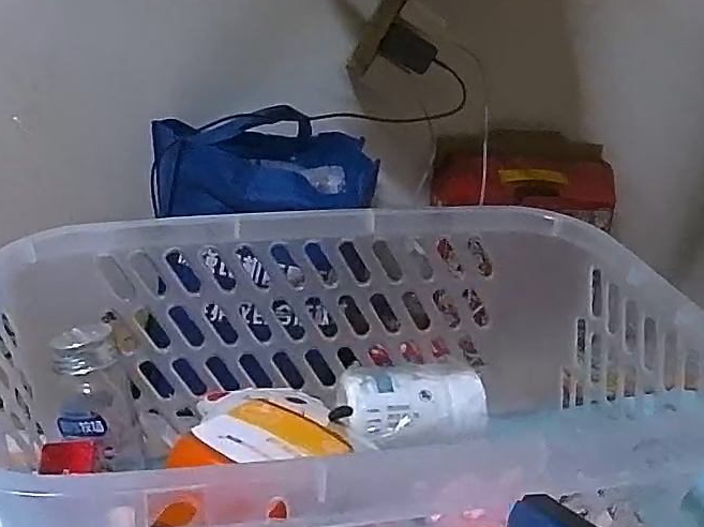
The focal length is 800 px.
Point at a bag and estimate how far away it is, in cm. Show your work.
Location: (225, 167)
Opposite edges: (154, 164), (368, 155)
Apparent size = sqrt((368 - 154)**2 + (164 - 155)**2) = 214 px
Actual size ~ 26.2 cm
Distance = focal length * actual size / apparent size = 800 * 26.2 / 214 = 97.9 cm
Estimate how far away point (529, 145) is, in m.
1.05
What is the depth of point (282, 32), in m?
0.95
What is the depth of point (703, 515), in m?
0.36
